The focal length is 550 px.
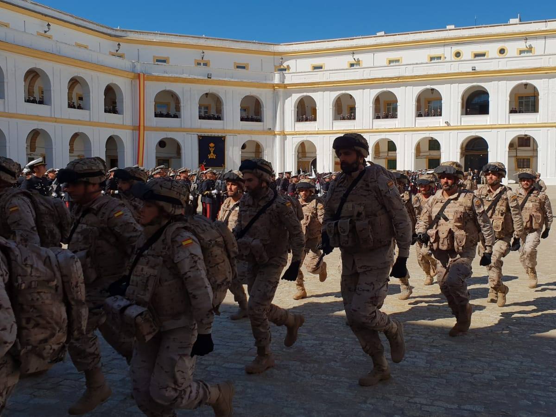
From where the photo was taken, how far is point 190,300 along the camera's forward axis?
3467 mm

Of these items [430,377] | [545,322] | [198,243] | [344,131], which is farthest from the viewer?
[344,131]

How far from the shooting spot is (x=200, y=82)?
4136 centimetres

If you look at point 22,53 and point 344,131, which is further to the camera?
point 344,131

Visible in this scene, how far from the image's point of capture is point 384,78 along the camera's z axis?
1608 inches

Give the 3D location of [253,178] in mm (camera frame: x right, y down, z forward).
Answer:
(-236, -298, 5435)

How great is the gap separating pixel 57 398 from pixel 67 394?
82 millimetres

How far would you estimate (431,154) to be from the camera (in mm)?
44225

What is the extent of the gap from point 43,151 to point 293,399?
37.7 m

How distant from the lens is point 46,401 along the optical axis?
452cm

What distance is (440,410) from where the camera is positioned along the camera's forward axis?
4143mm

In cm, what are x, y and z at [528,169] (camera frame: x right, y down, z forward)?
(419, -65, 896)

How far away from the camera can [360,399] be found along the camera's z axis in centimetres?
441

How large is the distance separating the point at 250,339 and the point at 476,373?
2417 mm

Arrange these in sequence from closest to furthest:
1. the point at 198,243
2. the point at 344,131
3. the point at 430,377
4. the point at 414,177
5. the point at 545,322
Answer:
the point at 198,243 → the point at 430,377 → the point at 545,322 → the point at 414,177 → the point at 344,131

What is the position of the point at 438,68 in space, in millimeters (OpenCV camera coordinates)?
(11821, -10325, 39885)

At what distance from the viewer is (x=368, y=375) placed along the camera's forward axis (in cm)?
471

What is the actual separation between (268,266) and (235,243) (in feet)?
5.17

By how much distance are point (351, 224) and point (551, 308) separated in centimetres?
402

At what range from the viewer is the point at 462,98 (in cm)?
4128

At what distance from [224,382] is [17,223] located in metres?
2.05
